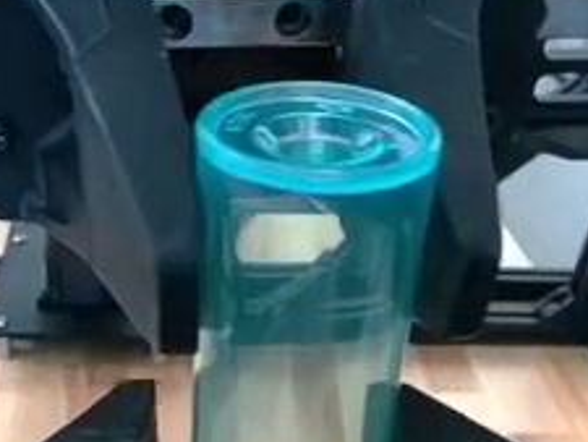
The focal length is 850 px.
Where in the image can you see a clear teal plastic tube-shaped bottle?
(296,359)

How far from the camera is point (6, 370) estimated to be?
523mm

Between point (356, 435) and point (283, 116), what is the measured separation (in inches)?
1.42

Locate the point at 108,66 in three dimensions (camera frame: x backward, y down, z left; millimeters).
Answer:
(-102, -19, 23)

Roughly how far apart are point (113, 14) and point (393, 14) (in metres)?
0.038

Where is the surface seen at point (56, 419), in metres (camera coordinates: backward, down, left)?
(-0.489, 0.119, 0.143)

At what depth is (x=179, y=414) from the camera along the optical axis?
0.510 meters

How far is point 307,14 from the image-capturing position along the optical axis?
149 mm

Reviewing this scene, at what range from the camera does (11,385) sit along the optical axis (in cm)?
50.9

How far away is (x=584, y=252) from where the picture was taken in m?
0.612

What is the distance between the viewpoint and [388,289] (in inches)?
3.48

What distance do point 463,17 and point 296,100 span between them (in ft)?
0.120

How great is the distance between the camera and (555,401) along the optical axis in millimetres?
569

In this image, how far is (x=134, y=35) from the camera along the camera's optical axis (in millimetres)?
105

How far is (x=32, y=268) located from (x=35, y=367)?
7.9 cm
